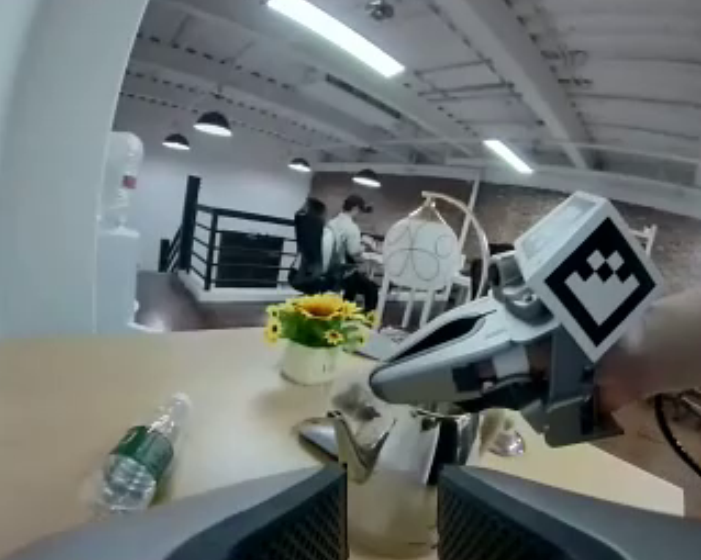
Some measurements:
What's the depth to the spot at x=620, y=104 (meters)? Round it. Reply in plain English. From where the picture was taken, the spot at x=620, y=104 is about 2.57 m away.
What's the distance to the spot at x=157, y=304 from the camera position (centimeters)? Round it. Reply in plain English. The spot at x=157, y=304 is at a depth of 305 cm.
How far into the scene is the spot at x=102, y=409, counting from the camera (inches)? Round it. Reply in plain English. The estimated depth of the spot at x=102, y=409 from the camera is 17 in.
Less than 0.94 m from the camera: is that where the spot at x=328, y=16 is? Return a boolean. False
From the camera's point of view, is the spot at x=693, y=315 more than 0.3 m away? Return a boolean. False
